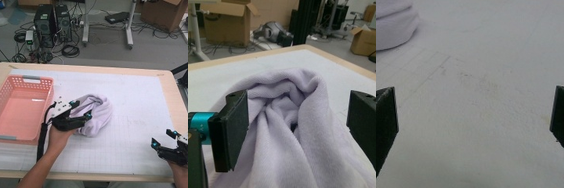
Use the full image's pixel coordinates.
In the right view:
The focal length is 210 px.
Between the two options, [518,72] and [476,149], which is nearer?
[476,149]

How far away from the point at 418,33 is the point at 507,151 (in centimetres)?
21.9

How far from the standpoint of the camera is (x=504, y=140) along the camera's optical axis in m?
0.17

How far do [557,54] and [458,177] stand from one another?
0.19m

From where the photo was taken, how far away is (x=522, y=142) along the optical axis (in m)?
0.17

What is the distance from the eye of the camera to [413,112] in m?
0.19

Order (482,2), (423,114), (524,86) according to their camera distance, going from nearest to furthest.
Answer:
(423,114) < (524,86) < (482,2)

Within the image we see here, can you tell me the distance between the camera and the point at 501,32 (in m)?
0.30

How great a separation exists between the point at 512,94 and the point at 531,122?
1.43 inches

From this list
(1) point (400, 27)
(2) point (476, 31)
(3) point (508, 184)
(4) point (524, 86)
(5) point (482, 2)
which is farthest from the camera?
(5) point (482, 2)

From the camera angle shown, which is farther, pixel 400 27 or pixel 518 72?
pixel 400 27

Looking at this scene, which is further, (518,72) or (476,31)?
(476,31)

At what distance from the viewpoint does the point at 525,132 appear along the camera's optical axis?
6.98 inches

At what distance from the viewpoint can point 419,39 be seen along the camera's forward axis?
286 millimetres

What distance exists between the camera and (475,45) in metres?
0.27

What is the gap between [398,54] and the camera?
0.26m

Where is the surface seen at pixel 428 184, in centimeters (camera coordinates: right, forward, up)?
(-2.9, 14.4, -6.3)

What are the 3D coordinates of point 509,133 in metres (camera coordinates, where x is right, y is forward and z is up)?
(0.033, 0.176, -0.033)

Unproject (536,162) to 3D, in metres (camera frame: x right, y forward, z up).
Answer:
(0.049, 0.159, -0.051)

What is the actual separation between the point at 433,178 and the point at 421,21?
0.851ft

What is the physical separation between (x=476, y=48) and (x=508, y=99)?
9.4cm

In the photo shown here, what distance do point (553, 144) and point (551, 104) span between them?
0.04 metres

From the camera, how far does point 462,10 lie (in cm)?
35.4
